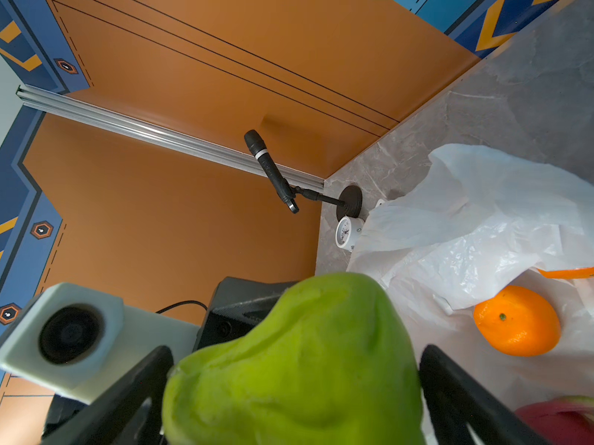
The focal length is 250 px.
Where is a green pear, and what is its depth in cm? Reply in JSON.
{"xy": [314, 379], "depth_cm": 7.1}
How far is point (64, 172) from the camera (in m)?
0.698
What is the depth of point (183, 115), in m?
0.727
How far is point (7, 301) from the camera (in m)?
0.599
